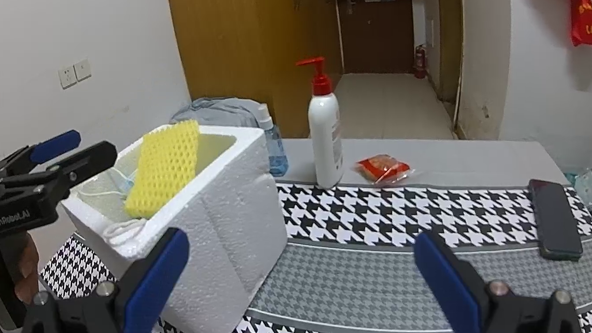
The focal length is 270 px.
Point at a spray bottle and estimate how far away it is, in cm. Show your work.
Location: (323, 112)
Edge pixels: (309, 125), (339, 120)
Apparent size = sqrt((339 - 309)^2 + (125 - 120)^2) = 30 px
True size: about 4.5 cm
Depth = focal length * true size / apparent size = 270 * 4.5 / 30 = 40.5 cm
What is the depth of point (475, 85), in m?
1.474
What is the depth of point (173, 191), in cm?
23.0
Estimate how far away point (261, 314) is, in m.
0.252
